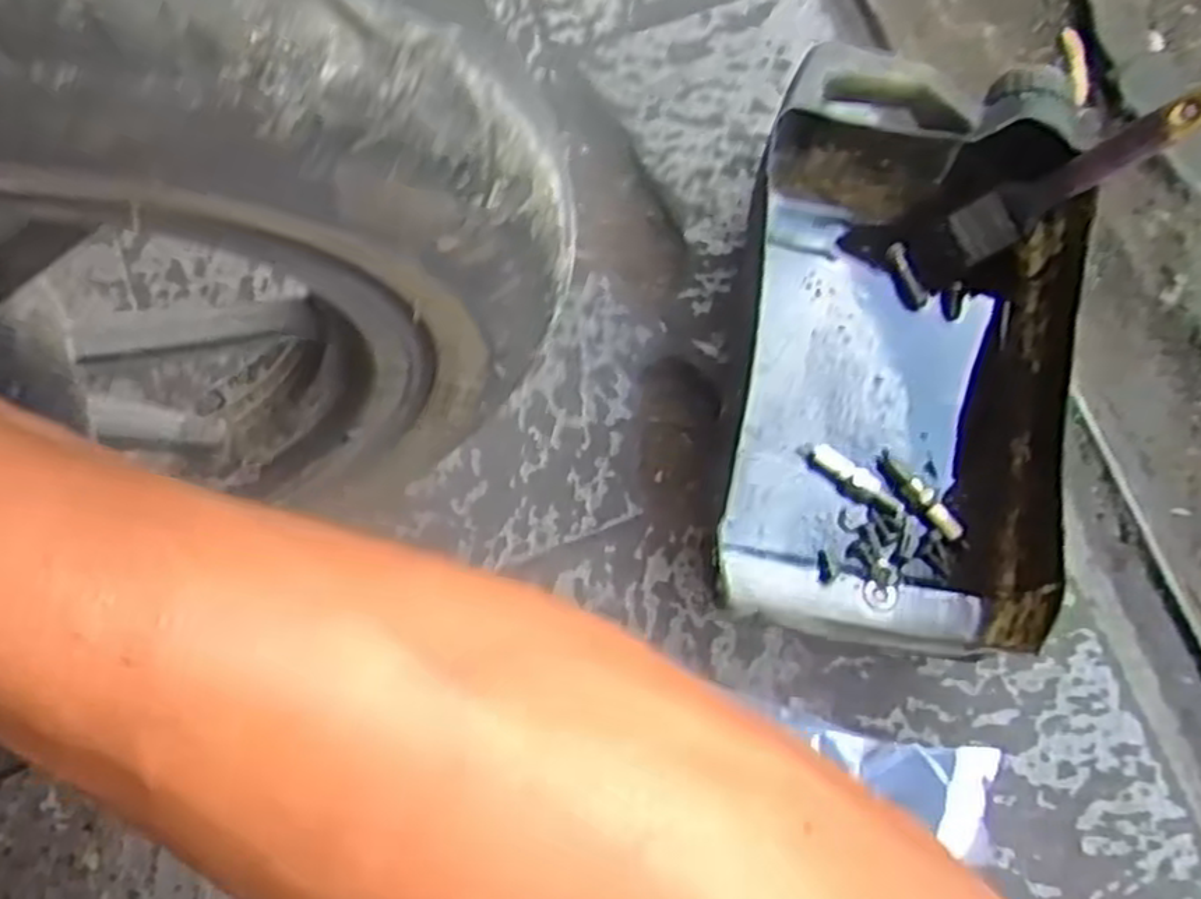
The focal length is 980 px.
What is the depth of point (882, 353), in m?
0.507
